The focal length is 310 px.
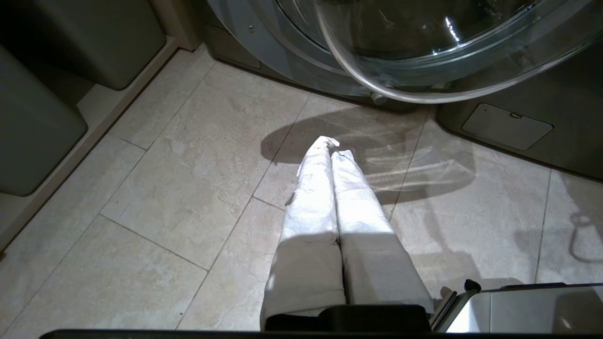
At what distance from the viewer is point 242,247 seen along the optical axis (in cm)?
73.2

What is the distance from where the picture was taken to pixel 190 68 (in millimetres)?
1000

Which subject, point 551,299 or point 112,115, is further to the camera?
point 112,115

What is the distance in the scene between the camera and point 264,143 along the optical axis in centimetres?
85.9

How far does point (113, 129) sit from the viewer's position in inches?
35.36

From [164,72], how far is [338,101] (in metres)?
0.575

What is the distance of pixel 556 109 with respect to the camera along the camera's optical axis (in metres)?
0.638

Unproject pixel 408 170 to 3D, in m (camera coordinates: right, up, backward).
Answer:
(0.281, 0.008, -0.803)

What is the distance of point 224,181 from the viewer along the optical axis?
31.95 inches

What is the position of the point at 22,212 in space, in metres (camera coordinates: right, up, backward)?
(-0.696, -0.097, -0.762)

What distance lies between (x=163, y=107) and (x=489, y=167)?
3.081ft

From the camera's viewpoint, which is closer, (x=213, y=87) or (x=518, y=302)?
(x=518, y=302)

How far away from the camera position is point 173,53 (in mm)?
1036

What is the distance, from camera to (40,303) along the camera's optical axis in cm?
70.0

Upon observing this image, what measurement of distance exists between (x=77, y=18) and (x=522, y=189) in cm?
114.1

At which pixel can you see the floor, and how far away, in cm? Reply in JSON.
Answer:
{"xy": [188, 197], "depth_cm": 79.4}

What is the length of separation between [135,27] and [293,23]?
26.97 inches

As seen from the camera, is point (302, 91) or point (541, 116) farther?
point (302, 91)
